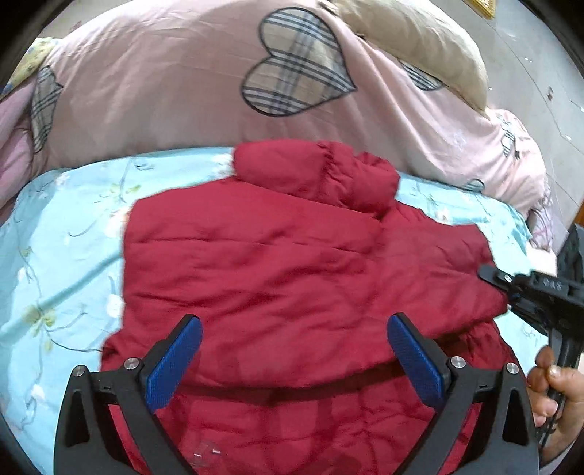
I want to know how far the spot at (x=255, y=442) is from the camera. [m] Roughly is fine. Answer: roughly 0.11 meters
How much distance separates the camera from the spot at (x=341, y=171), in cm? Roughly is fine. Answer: roughly 31 centimeters
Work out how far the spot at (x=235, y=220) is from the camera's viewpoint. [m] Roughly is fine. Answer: roughly 0.21 meters
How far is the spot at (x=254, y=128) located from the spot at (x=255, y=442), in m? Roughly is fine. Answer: roughly 0.40 meters
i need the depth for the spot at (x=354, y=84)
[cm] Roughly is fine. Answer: roughly 33 centimeters
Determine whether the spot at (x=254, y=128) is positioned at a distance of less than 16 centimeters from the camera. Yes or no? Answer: no
